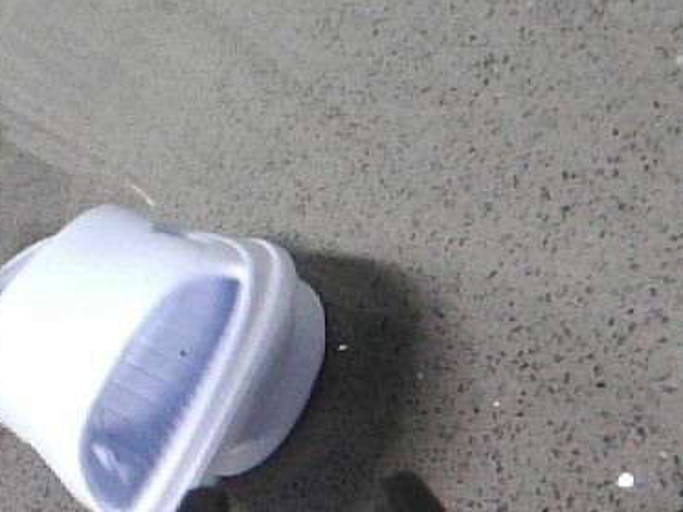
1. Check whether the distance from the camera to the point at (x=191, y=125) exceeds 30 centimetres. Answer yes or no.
Yes.
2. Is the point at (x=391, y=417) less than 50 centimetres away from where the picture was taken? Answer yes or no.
Yes.
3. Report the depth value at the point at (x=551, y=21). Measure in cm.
About 32.0 centimetres.
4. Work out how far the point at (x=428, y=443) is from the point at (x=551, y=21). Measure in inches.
About 6.0 inches.
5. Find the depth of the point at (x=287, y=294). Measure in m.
About 0.269 metres.
